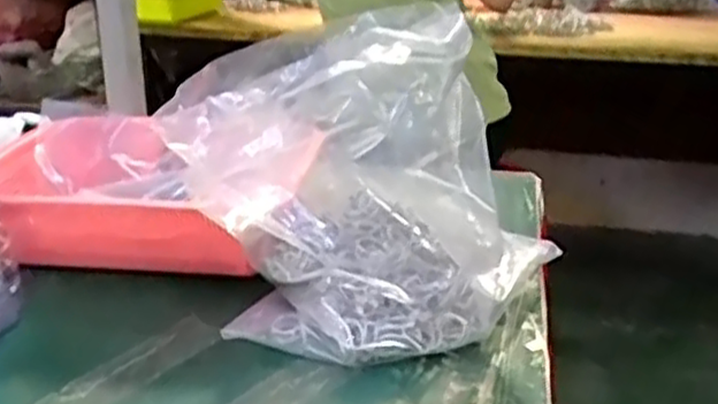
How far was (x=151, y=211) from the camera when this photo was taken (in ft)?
2.088

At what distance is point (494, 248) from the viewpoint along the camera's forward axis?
584 mm

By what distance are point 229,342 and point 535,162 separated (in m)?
1.787

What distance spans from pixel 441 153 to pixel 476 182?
3.8cm

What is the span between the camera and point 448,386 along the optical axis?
535mm

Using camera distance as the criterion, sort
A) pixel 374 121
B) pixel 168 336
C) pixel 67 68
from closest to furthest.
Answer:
pixel 374 121 < pixel 168 336 < pixel 67 68

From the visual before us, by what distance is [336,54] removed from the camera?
1.786 ft

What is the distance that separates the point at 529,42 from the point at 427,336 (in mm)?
888

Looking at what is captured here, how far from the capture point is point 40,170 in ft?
2.488

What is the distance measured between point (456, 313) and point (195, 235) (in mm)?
218

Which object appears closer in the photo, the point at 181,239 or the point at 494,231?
the point at 494,231

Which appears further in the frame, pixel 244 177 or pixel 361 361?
pixel 244 177

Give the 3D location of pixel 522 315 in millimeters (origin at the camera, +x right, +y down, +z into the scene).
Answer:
(124, 86, 610)

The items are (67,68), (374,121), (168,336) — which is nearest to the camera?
(374,121)

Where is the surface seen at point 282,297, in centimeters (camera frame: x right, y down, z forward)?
(-5.8, 7.2, 60.8)

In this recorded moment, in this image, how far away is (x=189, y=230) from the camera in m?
0.639

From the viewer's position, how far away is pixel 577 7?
140.9 centimetres

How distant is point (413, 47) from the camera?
548mm

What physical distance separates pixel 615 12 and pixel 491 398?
3.370ft

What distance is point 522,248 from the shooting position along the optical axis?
671 millimetres

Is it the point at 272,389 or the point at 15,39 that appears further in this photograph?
the point at 15,39

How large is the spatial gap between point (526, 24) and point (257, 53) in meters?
0.802

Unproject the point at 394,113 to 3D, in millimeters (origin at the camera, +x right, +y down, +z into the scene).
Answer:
(23, -59, 535)
